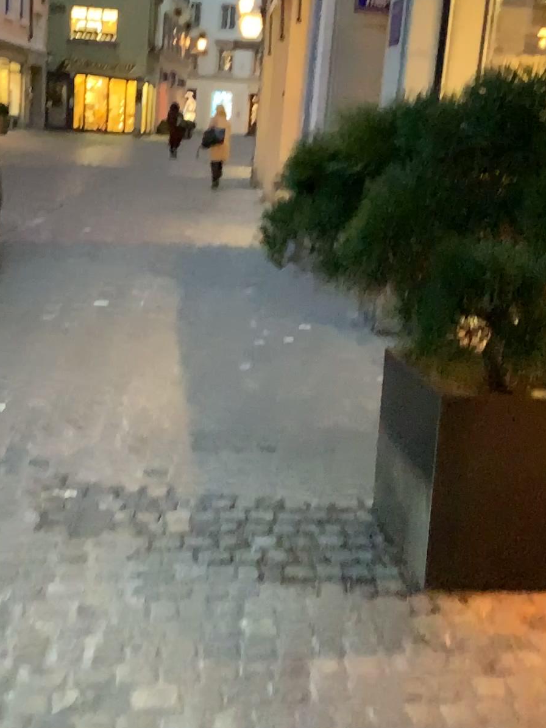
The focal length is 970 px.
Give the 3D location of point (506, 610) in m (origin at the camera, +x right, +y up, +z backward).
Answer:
(0.67, -0.70, -2.86)

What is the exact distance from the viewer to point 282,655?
252cm

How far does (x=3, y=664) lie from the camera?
2.38m

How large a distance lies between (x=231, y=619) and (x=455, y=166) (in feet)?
4.46

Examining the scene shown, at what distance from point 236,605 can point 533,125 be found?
5.04ft

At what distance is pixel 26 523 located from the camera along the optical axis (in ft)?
10.5

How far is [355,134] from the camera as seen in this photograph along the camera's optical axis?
2.87 metres

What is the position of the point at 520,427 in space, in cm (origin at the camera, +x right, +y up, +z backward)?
(69, -18, -276)

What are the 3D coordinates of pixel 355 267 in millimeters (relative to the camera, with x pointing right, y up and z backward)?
(218, 257, -2562)

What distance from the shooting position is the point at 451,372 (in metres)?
2.43

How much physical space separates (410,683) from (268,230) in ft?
4.23

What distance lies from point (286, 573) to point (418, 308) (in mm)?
994

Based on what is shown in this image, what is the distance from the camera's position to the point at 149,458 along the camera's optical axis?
390cm

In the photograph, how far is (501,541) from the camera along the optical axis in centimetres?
285

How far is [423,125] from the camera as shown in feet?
8.62

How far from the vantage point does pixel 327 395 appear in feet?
16.2
